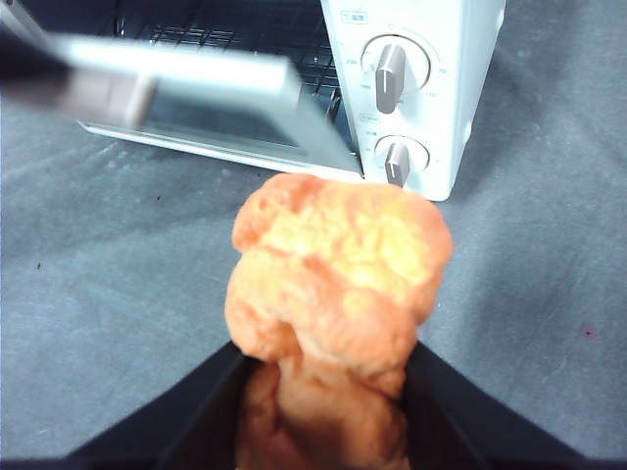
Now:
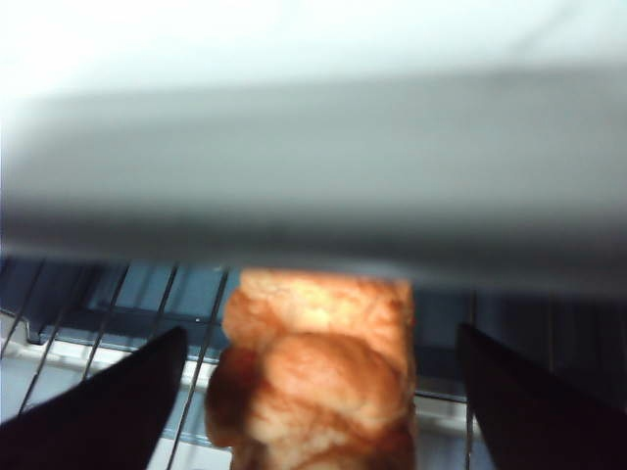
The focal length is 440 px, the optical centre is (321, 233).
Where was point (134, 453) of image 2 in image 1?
on the gripper
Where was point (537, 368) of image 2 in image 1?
on the gripper
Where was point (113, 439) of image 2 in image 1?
on the gripper
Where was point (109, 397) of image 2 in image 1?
on the gripper
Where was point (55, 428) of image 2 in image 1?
on the gripper
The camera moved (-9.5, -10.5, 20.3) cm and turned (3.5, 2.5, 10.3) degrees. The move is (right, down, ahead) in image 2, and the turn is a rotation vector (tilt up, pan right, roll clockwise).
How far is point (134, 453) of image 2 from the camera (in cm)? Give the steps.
In image 1: it moves with the camera, so can't triangulate
Depth ≈ 9.6 cm
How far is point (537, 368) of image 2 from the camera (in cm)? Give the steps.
In image 1: it moves with the camera, so can't triangulate
Depth ≈ 9.5 cm
